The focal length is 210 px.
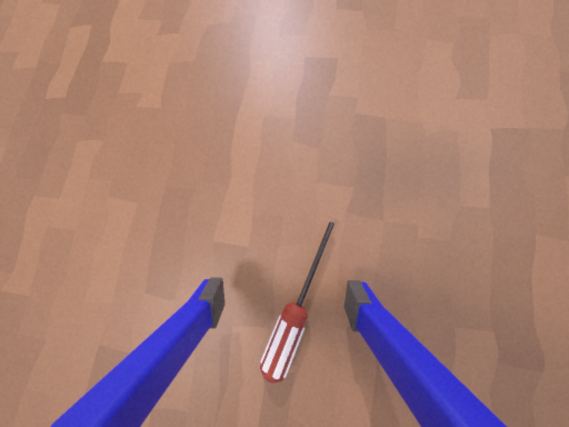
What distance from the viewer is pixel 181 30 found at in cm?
18.5

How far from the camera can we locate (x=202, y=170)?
0.525ft

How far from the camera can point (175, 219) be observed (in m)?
0.155

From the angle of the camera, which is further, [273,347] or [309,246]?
[309,246]

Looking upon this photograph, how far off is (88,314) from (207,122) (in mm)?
160

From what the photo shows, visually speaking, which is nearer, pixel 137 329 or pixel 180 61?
pixel 137 329

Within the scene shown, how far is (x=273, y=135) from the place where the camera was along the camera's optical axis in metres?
0.160

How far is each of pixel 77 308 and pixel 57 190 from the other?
0.093 meters

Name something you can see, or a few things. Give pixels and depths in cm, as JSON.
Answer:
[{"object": "screwdriver", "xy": [289, 328], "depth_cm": 12.1}]

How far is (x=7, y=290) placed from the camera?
0.518 feet

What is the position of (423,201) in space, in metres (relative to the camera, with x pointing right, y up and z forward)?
(0.092, 0.008, 0.141)

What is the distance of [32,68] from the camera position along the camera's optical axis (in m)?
0.194

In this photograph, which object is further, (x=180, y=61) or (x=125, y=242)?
(x=180, y=61)

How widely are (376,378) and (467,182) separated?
5.31 inches

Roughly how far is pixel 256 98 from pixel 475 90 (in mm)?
157

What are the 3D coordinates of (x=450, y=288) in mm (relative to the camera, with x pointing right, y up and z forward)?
(101, -46, 131)

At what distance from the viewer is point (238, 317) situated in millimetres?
139

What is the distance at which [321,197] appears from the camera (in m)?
0.148
